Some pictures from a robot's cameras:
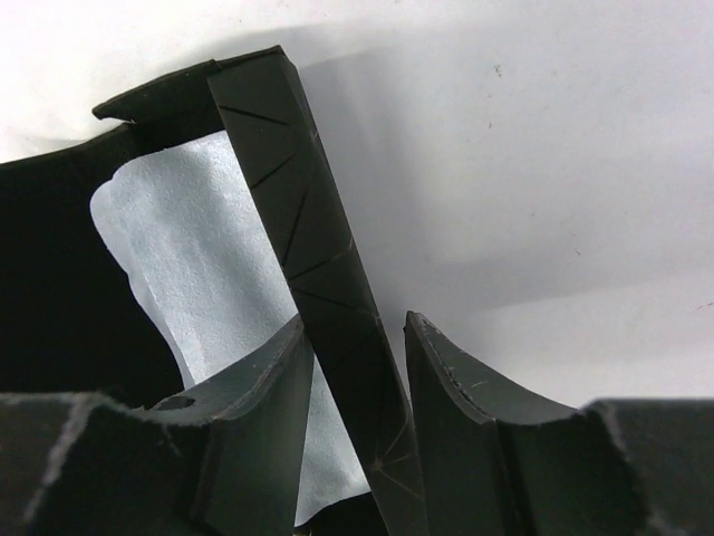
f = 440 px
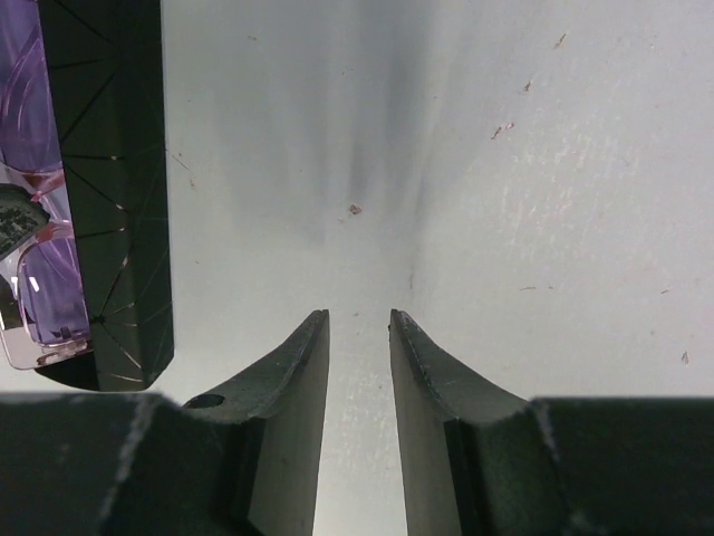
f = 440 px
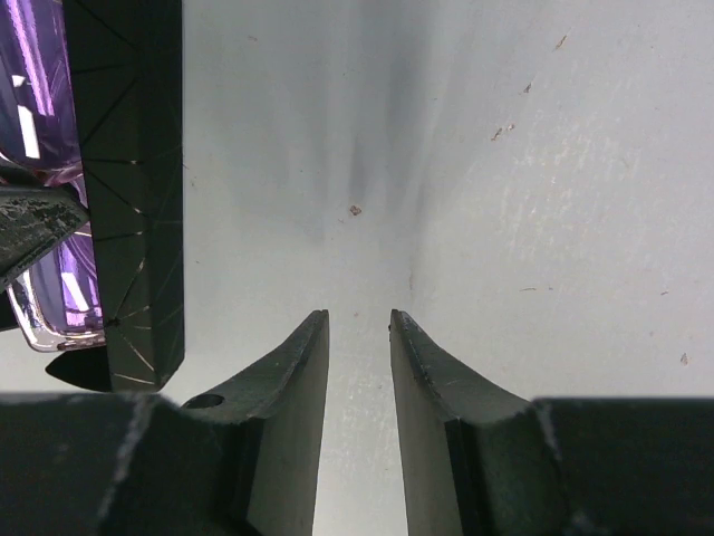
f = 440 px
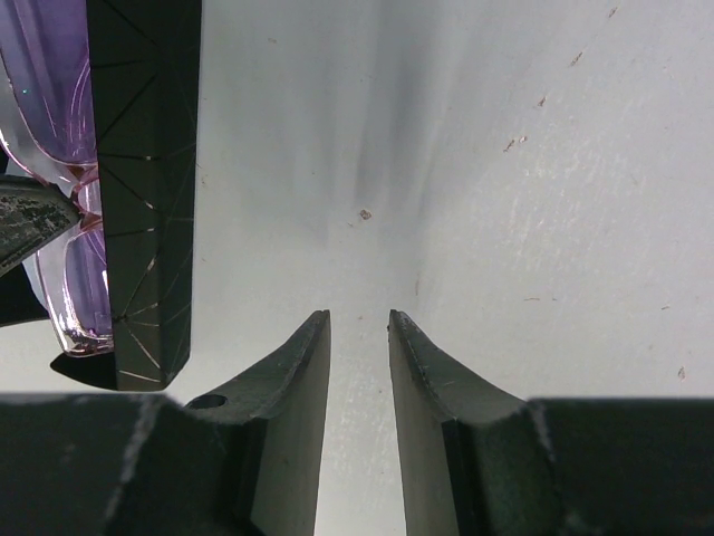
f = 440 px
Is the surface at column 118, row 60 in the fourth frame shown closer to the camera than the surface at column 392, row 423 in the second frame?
Yes

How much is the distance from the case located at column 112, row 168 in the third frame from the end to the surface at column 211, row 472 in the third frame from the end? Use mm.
124 millimeters

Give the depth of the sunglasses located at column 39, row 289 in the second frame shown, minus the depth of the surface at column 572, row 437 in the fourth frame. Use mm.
135 millimeters

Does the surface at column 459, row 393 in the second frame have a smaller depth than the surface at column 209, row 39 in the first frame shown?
Yes

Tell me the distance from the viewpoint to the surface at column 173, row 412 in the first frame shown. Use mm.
67 millimeters

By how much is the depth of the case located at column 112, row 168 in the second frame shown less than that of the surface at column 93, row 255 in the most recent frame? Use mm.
31 millimeters

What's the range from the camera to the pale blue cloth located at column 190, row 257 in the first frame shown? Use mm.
143 millimeters

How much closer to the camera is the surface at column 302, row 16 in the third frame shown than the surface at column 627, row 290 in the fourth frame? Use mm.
23 millimeters

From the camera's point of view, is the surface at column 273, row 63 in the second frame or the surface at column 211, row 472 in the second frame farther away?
The surface at column 273, row 63 in the second frame

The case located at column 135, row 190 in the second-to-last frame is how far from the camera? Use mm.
144 millimeters

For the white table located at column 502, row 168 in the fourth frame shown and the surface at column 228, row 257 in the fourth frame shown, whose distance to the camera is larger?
The surface at column 228, row 257 in the fourth frame shown

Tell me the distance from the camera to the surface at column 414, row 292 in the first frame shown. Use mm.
150 millimeters

